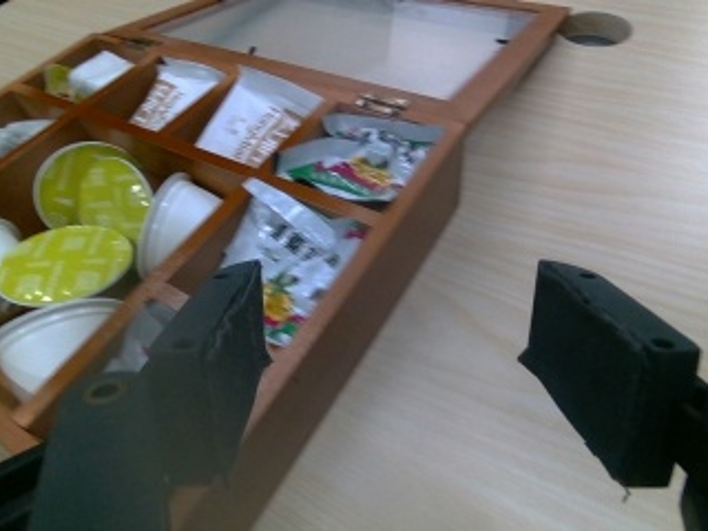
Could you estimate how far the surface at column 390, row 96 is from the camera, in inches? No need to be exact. 9 in
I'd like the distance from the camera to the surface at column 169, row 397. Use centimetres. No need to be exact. 7 cm
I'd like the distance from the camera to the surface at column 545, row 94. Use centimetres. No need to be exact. 31 cm
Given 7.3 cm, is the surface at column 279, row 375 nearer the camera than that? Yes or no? no
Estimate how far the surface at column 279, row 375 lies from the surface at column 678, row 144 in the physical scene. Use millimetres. 256 mm
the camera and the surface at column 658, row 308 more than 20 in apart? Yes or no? no
